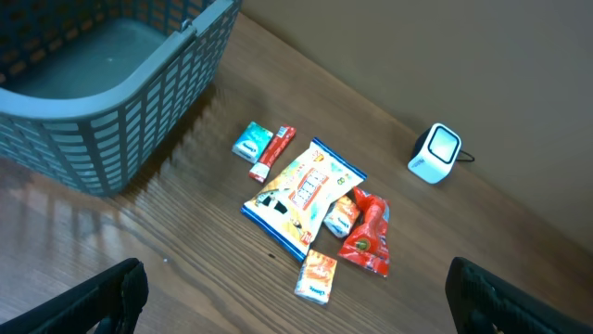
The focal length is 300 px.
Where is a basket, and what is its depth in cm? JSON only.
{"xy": [109, 60], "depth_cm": 54.9}
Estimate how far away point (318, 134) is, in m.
0.69
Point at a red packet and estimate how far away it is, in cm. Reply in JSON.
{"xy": [365, 250], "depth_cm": 54.8}
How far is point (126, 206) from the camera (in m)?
0.46
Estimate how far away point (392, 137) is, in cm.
78.3
